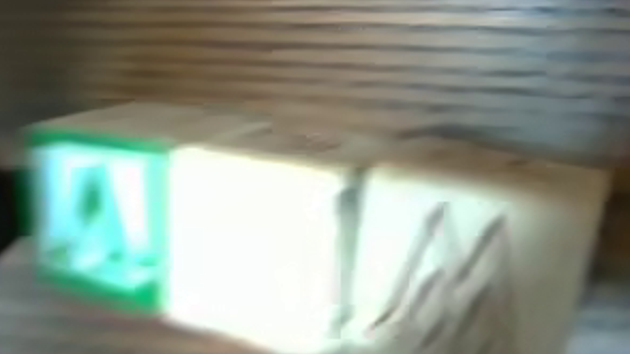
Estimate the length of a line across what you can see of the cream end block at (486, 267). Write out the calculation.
Real size ≈ 3.0 cm
Edges: (358, 235), (581, 291)
Apparent size = √((581 - 358)² + (291 - 235)²) = 230 px
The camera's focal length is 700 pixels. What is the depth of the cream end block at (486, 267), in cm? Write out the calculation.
Depth = focal length · real size / apparent size = 700 · 3.0 / 230 = 9.1 cm
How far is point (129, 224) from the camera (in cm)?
12.0
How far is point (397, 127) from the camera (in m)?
0.125
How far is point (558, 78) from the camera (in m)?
0.110
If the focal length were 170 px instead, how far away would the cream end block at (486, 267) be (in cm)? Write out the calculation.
Depth = focal length · real size / apparent size = 170 · 3.0 / 230 = 2.2 cm
